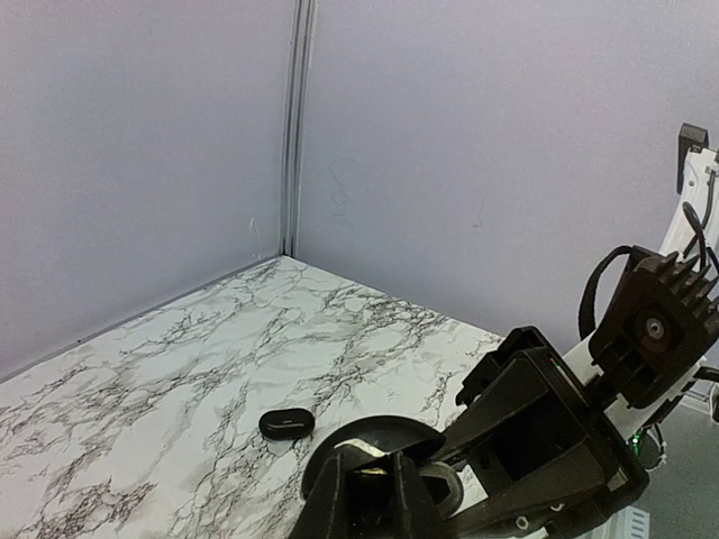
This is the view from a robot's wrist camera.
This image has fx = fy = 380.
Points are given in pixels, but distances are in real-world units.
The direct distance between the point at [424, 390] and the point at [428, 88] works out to 532 mm.
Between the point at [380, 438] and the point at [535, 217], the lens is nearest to the point at [380, 438].
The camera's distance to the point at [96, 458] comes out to 329 mm.
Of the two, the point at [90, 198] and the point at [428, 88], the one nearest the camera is the point at [90, 198].
